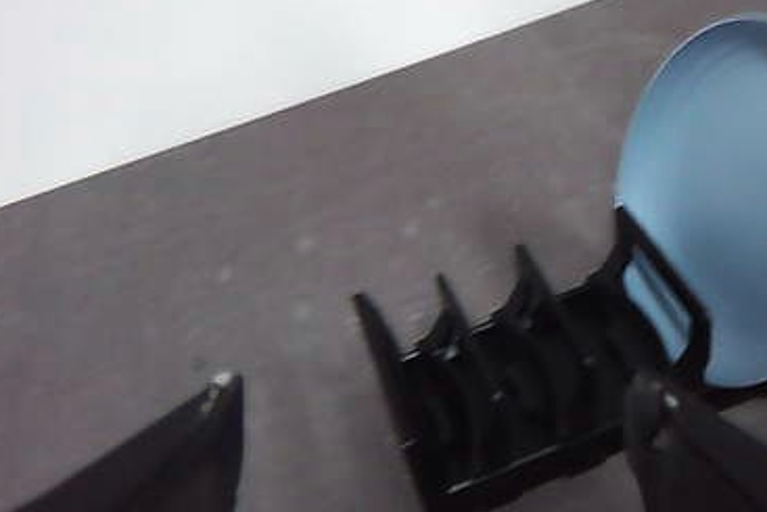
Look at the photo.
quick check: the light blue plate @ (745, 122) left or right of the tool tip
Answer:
Going by the photo, right.
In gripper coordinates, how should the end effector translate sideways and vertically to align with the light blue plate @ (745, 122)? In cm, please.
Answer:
Move 17.4 centimetres right and 6.9 centimetres down.
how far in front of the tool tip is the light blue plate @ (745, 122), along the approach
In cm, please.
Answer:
40.8 centimetres forward.
